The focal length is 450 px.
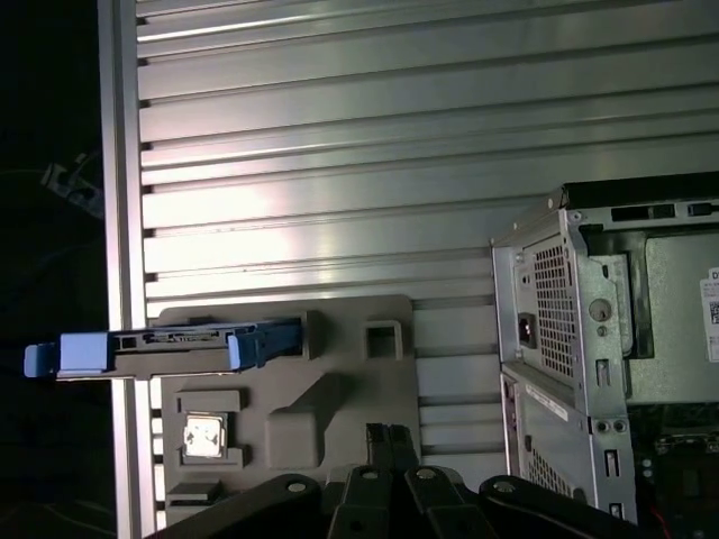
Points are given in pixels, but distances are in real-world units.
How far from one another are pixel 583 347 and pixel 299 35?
349 millimetres

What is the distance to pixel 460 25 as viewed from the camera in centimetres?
37.6

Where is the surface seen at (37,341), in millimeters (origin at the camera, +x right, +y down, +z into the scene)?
(-921, 191, 1257)

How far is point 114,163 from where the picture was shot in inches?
15.73

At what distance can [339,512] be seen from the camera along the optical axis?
9.0 centimetres

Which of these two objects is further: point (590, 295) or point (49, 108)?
point (49, 108)

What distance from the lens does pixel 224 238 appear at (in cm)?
38.8

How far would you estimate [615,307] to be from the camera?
0.190 m

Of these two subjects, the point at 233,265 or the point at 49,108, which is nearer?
the point at 233,265

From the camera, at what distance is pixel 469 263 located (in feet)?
1.201

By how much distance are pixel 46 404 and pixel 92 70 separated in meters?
0.984

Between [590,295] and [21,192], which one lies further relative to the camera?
[21,192]

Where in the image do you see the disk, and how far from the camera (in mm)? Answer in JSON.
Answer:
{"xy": [169, 346], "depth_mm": 227}

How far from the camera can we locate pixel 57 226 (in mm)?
1270

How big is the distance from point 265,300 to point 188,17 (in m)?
0.269

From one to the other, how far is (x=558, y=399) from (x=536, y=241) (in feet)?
0.350

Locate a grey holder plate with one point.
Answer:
(337, 387)

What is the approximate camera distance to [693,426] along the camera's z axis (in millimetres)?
321

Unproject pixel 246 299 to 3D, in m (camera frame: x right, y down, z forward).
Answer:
(-0.097, 0.021, 0.383)
